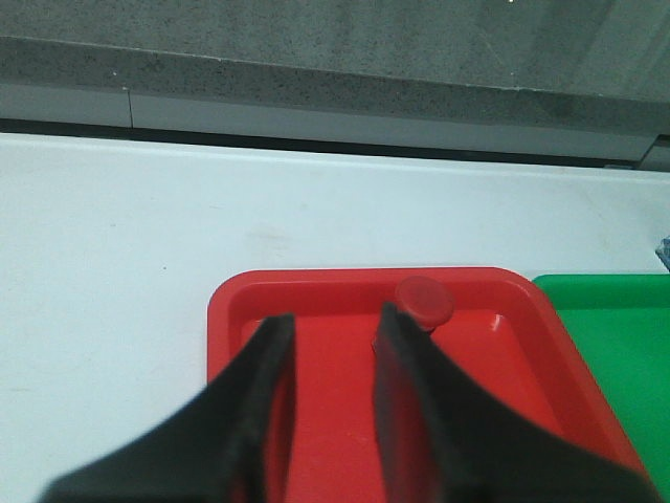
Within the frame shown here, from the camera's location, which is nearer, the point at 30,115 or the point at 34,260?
the point at 34,260

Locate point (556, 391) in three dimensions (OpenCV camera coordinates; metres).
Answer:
(0.160, 0.118, 0.376)

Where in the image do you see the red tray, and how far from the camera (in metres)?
[225,315], 0.349 metres

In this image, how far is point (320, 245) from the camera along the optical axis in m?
0.46

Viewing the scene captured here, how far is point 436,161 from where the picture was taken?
578mm

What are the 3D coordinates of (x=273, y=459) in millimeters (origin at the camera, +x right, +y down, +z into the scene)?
(-10, 37, 83)

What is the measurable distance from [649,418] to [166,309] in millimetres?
366

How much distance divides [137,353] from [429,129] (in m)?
0.37

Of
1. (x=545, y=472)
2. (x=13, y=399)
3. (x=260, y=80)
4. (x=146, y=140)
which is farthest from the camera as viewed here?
(x=146, y=140)

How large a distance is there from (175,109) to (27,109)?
0.13m

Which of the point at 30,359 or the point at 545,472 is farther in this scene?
the point at 30,359

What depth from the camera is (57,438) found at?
304 mm

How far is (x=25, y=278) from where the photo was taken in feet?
1.24

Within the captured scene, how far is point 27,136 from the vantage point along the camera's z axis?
483 mm

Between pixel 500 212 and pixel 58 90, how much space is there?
442 mm

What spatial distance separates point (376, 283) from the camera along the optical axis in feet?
1.29

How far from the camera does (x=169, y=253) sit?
0.42 m

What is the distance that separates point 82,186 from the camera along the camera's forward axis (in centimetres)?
45.1
